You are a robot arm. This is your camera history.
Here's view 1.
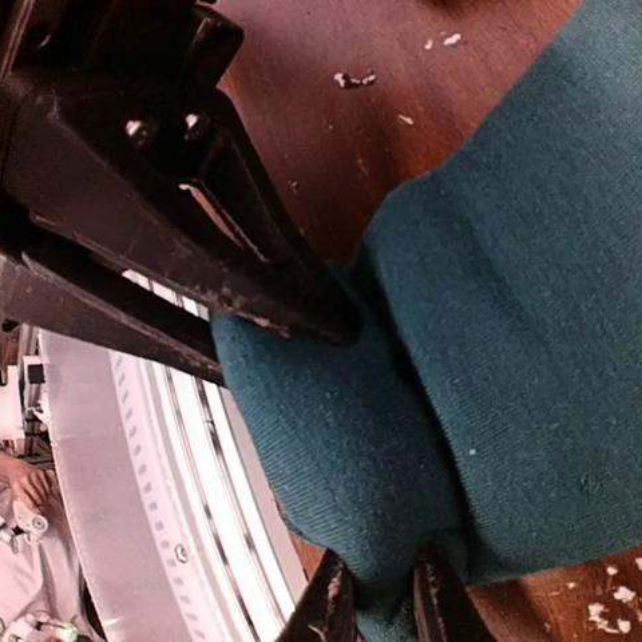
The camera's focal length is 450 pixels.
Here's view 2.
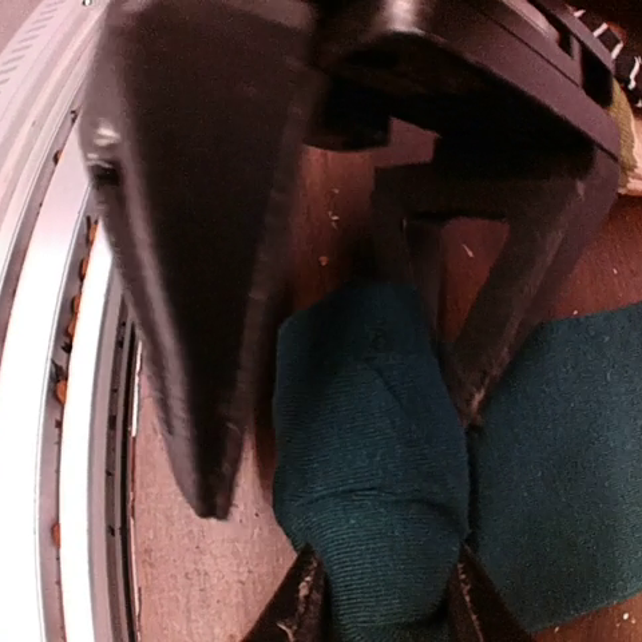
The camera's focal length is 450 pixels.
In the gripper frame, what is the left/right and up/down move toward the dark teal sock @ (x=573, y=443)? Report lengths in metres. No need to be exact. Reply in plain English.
0.05 m to the right and 0.01 m up to line up with the dark teal sock @ (x=573, y=443).
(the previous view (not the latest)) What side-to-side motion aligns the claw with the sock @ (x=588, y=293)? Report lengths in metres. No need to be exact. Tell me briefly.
It comes to 0.03 m to the right.
